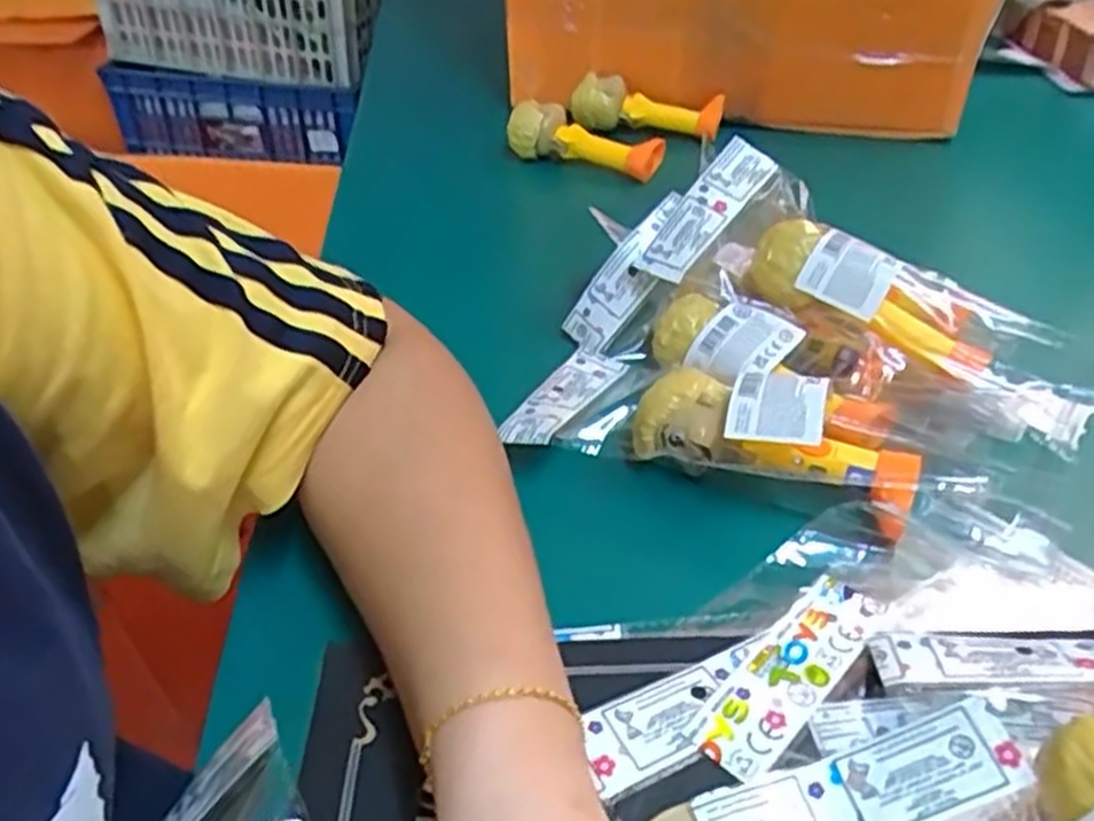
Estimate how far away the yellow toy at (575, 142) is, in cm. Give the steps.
Opposite edges: (507, 123), (664, 154)
Physical size ≈ 12.4 cm
Size in pixels = √((664 - 507)² + (154 - 123)²) = 160 px
Focal length ≈ 890 px
Depth = focal length × physical size / size in pixels = 890 × 12.4 / 160 = 69.0 cm
